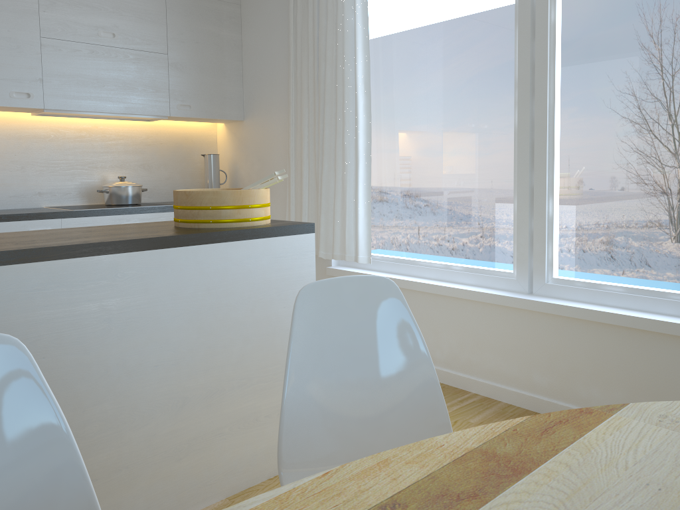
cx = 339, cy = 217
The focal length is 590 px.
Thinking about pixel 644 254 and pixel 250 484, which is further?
pixel 644 254

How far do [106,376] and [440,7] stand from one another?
247 cm

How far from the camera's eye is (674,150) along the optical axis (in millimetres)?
2373

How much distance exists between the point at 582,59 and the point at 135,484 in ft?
8.01

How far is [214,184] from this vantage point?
175 inches

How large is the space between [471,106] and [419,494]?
2.55 metres

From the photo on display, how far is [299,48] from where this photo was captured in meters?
3.81

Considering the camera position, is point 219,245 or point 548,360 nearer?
point 219,245

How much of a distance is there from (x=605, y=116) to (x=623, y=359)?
104 centimetres

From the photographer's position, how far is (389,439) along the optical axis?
1348mm

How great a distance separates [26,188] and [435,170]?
8.52 feet

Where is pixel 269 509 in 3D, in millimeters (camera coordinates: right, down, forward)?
(-88, 362, 731)

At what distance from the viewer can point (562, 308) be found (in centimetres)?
261

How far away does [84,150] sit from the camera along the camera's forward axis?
401cm

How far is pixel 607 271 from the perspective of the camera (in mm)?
2599

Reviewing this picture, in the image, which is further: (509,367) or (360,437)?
(509,367)

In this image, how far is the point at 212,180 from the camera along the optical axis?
4.43m

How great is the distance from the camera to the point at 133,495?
1.85m

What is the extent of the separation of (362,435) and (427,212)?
82.7 inches

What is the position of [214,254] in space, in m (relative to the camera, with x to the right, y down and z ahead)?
(-0.43, 0.12, 2.01)

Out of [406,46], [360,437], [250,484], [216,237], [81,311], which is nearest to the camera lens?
[360,437]

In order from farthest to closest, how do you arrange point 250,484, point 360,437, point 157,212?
point 157,212 > point 250,484 > point 360,437

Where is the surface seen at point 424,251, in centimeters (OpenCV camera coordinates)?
(48, 19, 335)
